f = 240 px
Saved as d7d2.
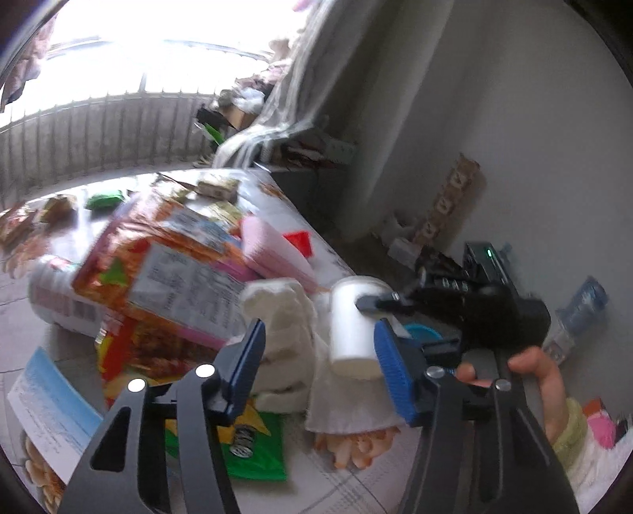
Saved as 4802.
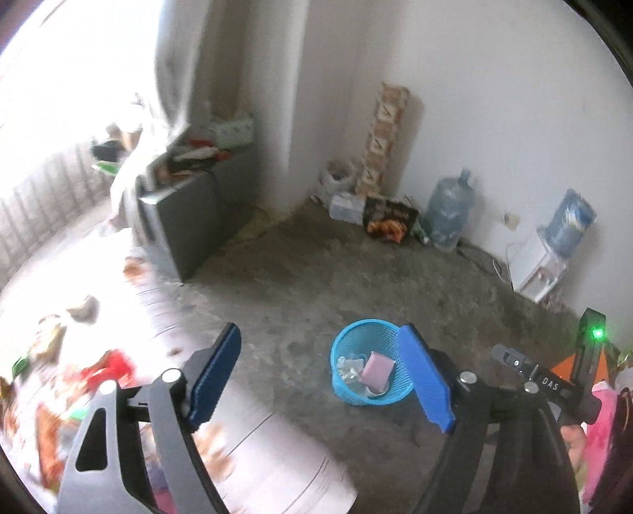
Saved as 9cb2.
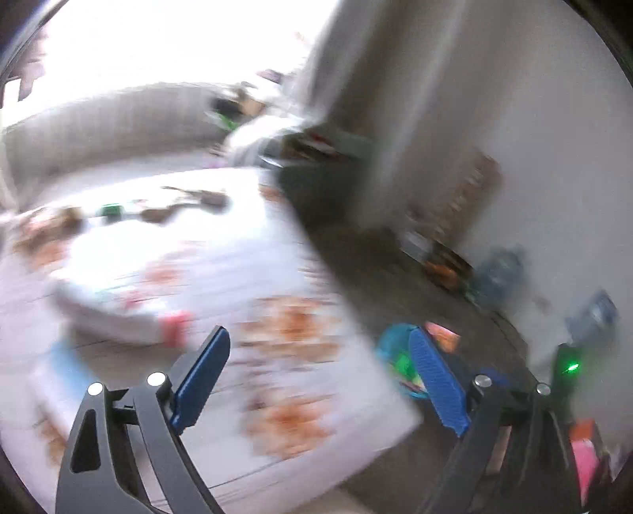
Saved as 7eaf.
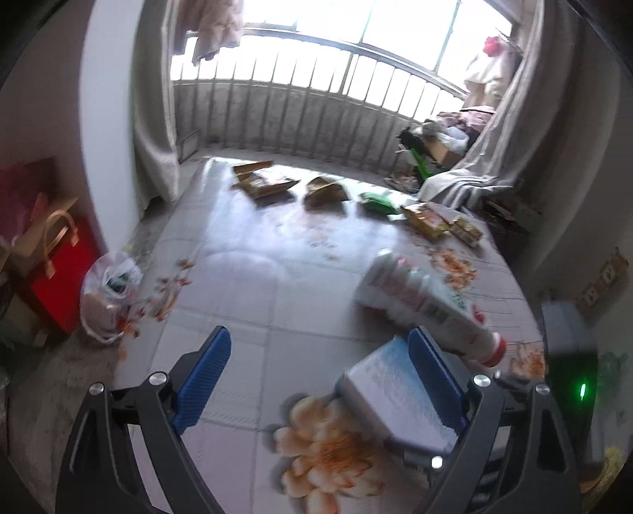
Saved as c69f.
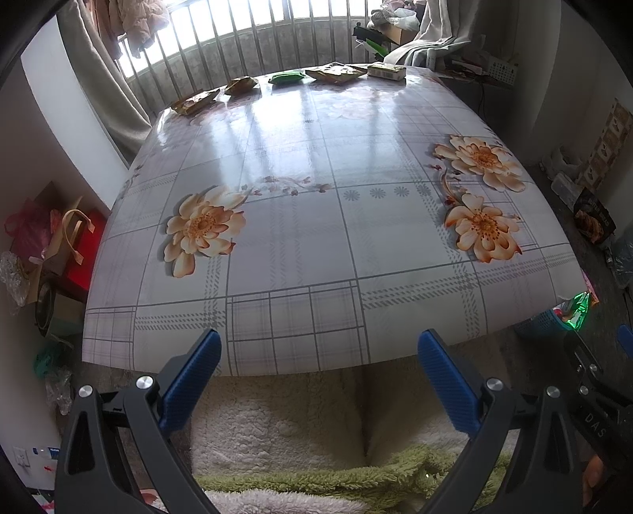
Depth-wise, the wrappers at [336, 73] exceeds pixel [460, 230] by 7.2 in.
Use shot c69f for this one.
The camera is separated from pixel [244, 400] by 6.9 in.
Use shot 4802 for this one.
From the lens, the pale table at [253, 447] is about 22.1 in away.
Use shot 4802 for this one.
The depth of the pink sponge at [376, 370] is 26.5 in.
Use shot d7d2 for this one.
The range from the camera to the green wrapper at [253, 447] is 5.5 in.
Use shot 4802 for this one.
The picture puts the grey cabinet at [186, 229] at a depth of 33.2 in.
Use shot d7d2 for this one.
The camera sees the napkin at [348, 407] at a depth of 7.9 in.
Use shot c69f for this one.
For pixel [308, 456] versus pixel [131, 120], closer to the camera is pixel [308, 456].
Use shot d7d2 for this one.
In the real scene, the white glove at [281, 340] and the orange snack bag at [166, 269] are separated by 4.2 in, point to point.
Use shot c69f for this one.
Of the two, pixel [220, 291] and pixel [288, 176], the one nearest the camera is pixel [220, 291].
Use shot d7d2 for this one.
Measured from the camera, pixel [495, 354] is 6.7 in away.
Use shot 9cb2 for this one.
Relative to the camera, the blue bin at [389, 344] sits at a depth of 30.8 in.
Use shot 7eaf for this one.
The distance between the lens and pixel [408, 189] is 67.7 in.
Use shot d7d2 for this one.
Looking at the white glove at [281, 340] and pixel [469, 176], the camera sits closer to the white glove at [281, 340].
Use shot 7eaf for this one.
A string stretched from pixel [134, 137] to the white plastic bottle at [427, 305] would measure 47.0 in.
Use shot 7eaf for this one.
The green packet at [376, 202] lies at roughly 17.5 in from the camera.
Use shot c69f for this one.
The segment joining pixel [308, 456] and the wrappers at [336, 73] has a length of 23.4 in.
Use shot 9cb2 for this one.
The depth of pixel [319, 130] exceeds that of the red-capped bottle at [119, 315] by 35.1 in.
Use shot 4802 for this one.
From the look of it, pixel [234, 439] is 22.3 in from the camera.
